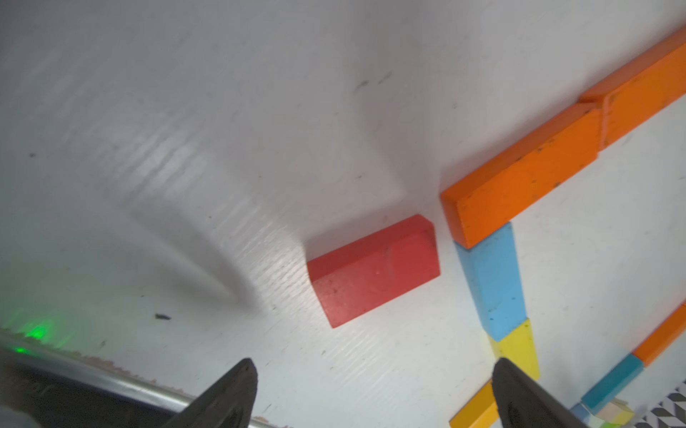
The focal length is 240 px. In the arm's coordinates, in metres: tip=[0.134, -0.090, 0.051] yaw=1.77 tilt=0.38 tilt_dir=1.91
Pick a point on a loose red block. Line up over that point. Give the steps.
Loose red block: at (376, 270)
Spot straight below the gripper: (345, 319)
Offset right in the picture ≈ 0.016 m
Offset up in the picture ≈ 0.023 m
Picture right, in the arm's axes = (cos(yaw), sin(yaw)) = (cos(1.77), sin(1.77)) = (-0.198, 0.980)
Picture up, in the arm's axes = (-sin(yaw), cos(yaw)) = (-0.980, -0.198)
Move = offset right * picture right + offset up * picture up = 0.016 * (-0.198, 0.980) + 0.023 * (-0.980, -0.198) = (-0.026, 0.011) m
New position = tip + move = (0.134, -0.090) + (-0.026, 0.011) = (0.108, -0.079) m
Length of the move = sqrt((-0.026)^2 + 0.011^2) = 0.028 m
Lined up already (within 0.02 m)? 0.028 >= 0.02, so no
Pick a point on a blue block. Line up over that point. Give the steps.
Blue block: at (491, 281)
Spot straight below the gripper: (345, 319)
Offset right in the picture ≈ 0.090 m
Offset up in the picture ≈ 0.000 m
Picture right, in the arm's axes = (cos(yaw), sin(yaw)) = (cos(1.77), sin(1.77)) = (-0.198, 0.980)
Picture up, in the arm's axes = (-sin(yaw), cos(yaw)) = (-0.980, -0.198)
Move = offset right * picture right + offset up * picture up = 0.090 * (-0.198, 0.980) + 0.000 * (-0.980, -0.198) = (-0.018, 0.088) m
New position = tip + move = (0.134, -0.090) + (-0.018, 0.088) = (0.116, -0.002) m
Length of the move = sqrt((-0.018)^2 + 0.088^2) = 0.090 m
Lined up already (within 0.02 m)? 0.090 >= 0.02, so no
